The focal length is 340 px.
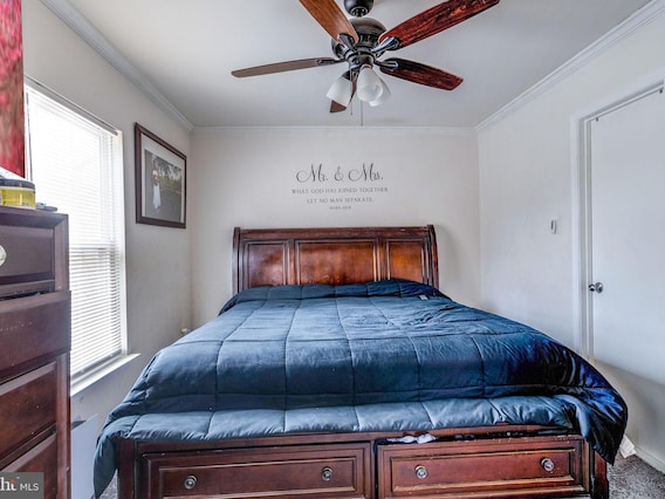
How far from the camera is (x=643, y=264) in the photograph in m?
2.01

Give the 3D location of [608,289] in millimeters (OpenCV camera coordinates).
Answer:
(1872, 274, 2266)

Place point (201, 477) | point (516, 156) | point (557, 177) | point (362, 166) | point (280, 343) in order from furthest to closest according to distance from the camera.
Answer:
1. point (362, 166)
2. point (516, 156)
3. point (557, 177)
4. point (280, 343)
5. point (201, 477)

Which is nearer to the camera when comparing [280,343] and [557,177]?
[280,343]

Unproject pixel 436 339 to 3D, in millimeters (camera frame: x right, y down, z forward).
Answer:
(542, 467, 1755)

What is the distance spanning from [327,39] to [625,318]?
8.54 ft

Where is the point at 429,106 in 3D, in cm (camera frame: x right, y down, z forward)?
(91, -135, 317)

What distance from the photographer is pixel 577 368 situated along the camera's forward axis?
5.58ft

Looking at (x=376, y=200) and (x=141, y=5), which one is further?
(x=376, y=200)

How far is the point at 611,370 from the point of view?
224 cm

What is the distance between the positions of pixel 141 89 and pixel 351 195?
213cm

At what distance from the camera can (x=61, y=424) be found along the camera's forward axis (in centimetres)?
97

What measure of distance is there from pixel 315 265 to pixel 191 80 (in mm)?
1968

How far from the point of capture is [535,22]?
1994mm

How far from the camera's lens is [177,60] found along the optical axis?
238 cm

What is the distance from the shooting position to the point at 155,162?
2836 mm

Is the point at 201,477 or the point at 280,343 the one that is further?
the point at 280,343

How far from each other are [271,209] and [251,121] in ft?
3.04

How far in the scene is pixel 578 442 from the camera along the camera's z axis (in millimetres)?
1511

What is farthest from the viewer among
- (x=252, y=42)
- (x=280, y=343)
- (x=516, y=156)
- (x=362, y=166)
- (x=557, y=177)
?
(x=362, y=166)

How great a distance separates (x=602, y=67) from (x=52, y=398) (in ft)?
10.8

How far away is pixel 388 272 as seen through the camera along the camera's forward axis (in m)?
3.57

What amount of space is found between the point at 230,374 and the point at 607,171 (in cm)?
267
